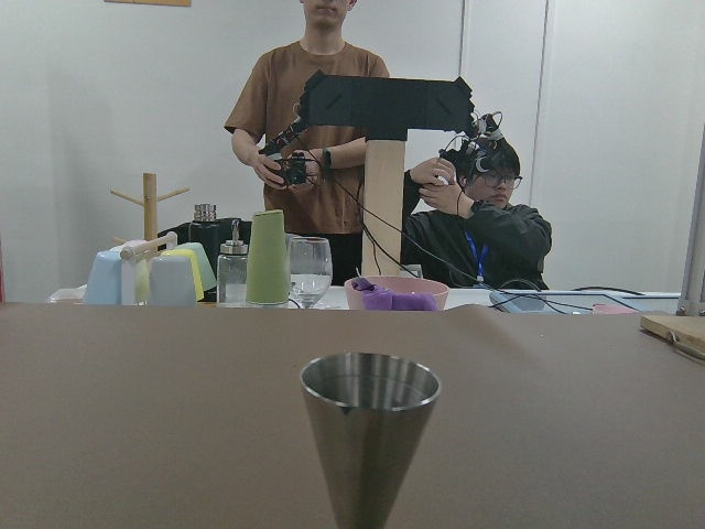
Seen from the camera, pixel (x=155, y=291) lies at a depth of 30.4 inches.
Seen from the camera, pixel (x=588, y=315) lies at a depth of 29.6 inches.
Between pixel (x=350, y=460) and pixel (x=74, y=18), the one that comes first in depth is pixel (x=350, y=460).
From where the picture was taken, pixel (x=205, y=478) is about 12.3 inches away.
